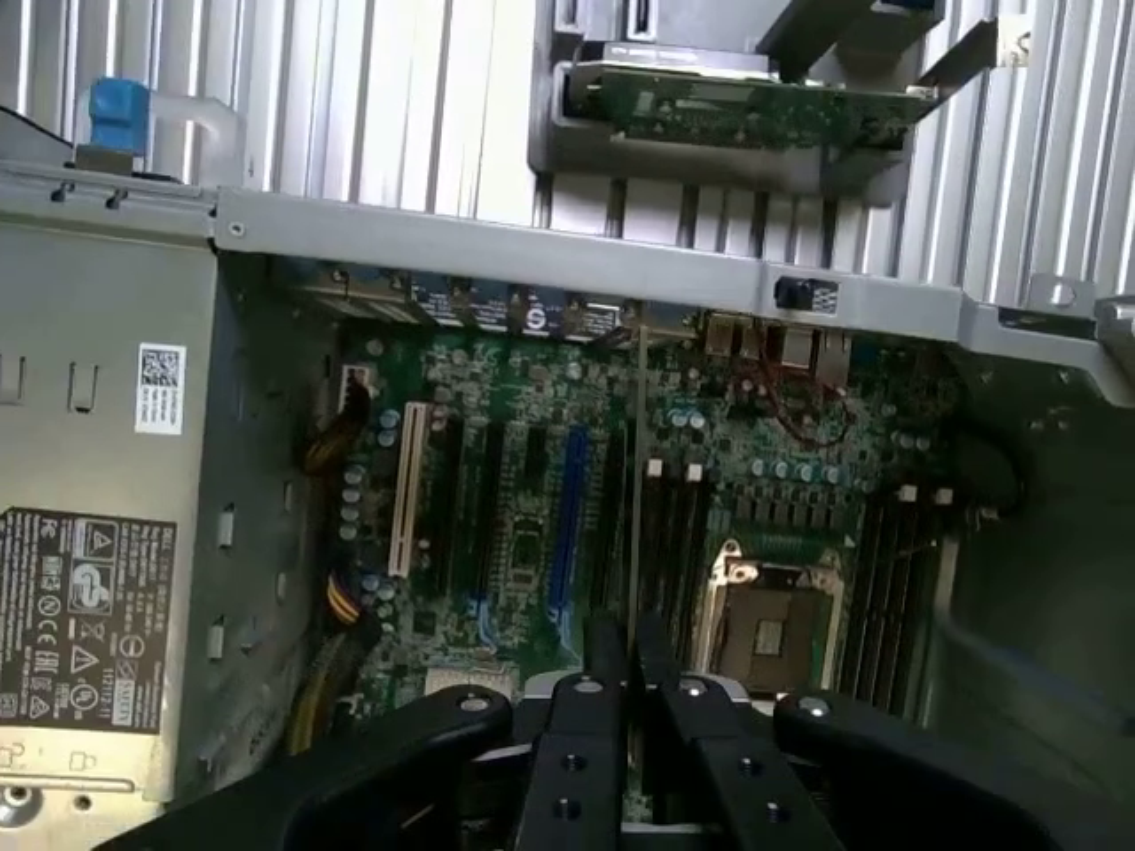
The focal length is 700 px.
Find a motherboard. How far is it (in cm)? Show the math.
Position in the image: (509, 456)
Edges: (328, 521), (864, 513)
Span in the image = sqrt((864 - 328)^2 + (521 - 513)^2) = 536 px
Actual span ≈ 28.5 cm
Distance = focal length * actual span / span in the image = 700 * 28.5 / 536 = 37.2 cm
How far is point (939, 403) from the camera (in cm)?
38.0
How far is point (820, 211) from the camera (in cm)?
38.7
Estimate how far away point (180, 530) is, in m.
0.207
